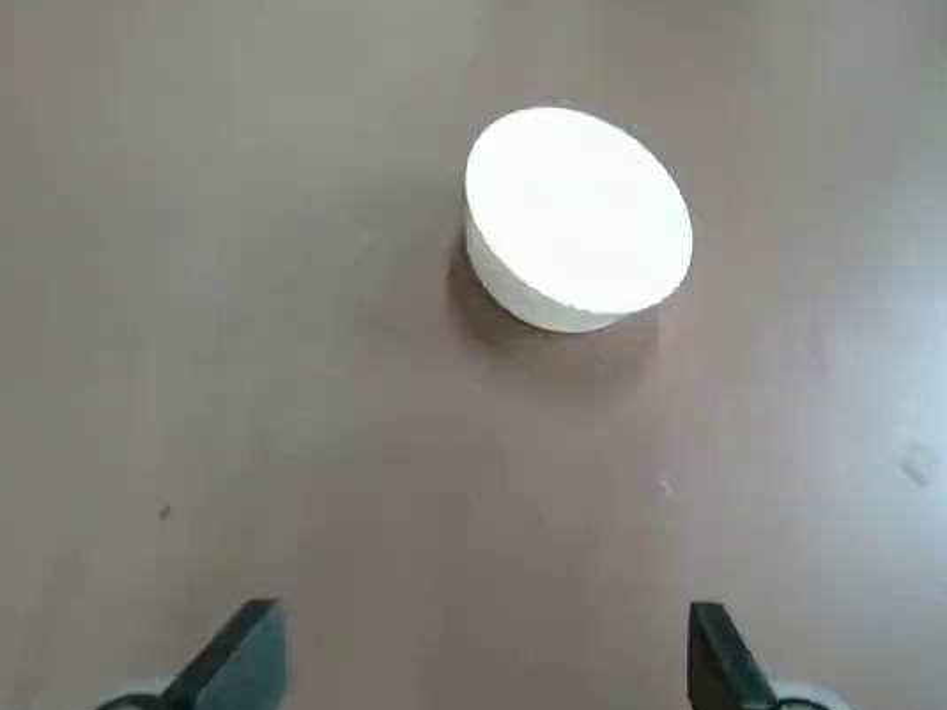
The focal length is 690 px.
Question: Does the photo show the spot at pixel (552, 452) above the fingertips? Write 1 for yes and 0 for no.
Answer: 1

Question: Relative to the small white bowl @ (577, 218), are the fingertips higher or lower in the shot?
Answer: lower

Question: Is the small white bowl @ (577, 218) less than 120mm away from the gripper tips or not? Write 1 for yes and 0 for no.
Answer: 0

